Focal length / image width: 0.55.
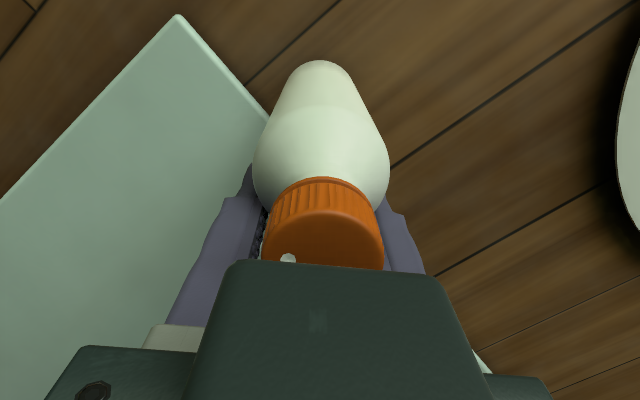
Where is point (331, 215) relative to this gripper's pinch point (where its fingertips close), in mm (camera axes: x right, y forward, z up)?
(5, -95, -11)

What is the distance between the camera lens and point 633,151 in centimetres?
24.2

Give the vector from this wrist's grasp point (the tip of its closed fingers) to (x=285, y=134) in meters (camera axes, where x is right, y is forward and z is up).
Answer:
(-0.008, -0.059, 0.012)

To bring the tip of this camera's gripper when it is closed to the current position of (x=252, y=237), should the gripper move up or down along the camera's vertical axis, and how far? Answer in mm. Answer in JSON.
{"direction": "down", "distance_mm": 20}

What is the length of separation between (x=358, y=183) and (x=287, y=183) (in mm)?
21

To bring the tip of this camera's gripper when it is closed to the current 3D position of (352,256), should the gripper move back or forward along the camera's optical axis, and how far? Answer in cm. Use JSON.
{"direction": "back", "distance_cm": 9.0}

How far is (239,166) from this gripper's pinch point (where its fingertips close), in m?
0.10

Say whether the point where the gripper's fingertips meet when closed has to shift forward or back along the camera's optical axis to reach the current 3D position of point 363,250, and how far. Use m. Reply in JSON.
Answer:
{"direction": "back", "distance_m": 0.091}

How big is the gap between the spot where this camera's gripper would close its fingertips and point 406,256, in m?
0.07

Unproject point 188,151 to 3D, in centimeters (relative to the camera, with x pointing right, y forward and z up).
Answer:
(-9.1, 24.6, 3.3)

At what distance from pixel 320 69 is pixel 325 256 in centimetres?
13.5

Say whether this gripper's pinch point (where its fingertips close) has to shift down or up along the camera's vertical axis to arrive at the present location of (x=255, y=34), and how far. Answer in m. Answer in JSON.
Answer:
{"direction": "up", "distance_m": 0.095}

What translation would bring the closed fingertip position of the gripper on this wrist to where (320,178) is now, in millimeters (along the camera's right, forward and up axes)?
(3, -81, -3)

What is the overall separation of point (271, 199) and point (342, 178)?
0.089ft

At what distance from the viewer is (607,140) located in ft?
0.83

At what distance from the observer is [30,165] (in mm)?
264

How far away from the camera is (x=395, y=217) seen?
130 mm

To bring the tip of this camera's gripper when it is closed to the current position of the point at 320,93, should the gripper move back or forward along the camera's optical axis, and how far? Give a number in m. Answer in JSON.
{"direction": "back", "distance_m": 0.039}

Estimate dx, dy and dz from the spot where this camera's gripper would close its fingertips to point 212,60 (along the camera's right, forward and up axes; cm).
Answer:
(-6.3, 5.0, 7.7)

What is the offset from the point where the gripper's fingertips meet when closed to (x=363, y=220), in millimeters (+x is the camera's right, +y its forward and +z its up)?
(12, -93, -13)
